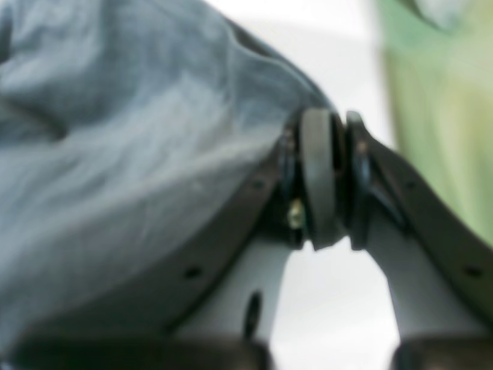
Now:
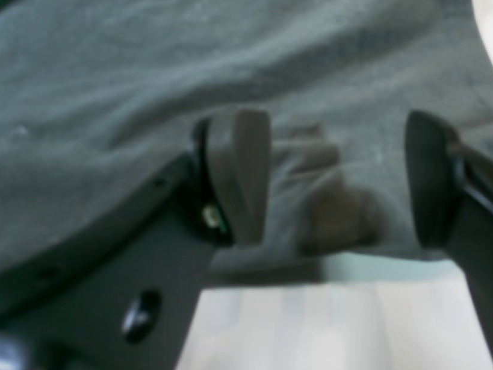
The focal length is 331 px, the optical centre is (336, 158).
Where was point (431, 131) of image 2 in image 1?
on the gripper
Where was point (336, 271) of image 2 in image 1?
out of view
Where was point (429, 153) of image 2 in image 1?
on the gripper
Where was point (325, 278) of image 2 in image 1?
out of view
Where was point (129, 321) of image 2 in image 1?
on the gripper
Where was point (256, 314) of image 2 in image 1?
out of view
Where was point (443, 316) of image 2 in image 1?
out of view
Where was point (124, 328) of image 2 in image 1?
on the gripper
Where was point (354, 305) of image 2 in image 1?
out of view
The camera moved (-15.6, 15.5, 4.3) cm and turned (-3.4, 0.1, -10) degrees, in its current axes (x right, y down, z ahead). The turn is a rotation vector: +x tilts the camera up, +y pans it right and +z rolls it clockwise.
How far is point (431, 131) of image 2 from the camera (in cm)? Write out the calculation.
In image 1: it moves with the camera, so can't triangulate
Depth ≈ 9.5 cm
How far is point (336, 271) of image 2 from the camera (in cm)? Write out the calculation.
In image 1: out of view, so can't triangulate
Depth ≈ 14.5 cm
